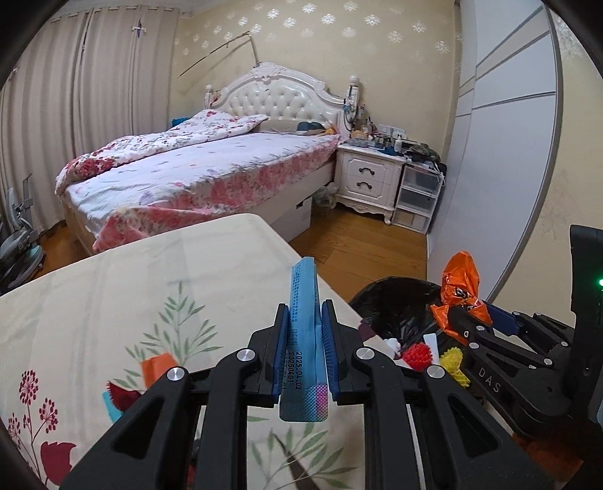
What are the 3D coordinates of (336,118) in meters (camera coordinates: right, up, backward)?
(0.292, 1.235, -1.851)

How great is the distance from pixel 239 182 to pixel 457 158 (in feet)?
4.322

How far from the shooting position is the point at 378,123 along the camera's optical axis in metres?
1.798

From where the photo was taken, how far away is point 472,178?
0.798 m

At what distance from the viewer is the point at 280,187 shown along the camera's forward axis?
1.136 m

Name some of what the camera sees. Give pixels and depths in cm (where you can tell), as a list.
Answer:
- flat blue packet (303, 339): 10.5 cm
- dark red wrapper (123, 396)
- worktop (132, 287): 24.7 cm

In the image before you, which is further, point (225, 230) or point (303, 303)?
point (225, 230)

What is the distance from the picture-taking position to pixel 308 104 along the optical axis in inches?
74.02

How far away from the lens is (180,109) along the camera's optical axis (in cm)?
246.8

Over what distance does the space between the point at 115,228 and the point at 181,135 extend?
1.378 meters

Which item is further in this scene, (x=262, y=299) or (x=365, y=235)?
(x=365, y=235)

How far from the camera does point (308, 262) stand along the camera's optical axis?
15.2cm

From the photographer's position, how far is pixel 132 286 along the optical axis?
24.8 centimetres

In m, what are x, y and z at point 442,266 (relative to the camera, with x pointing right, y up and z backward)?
(0.701, -0.067, -1.032)

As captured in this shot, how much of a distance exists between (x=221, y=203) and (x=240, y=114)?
79.39 inches

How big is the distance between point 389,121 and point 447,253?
1409 mm

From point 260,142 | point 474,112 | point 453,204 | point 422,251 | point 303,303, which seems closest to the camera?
point 303,303

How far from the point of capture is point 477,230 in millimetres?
661
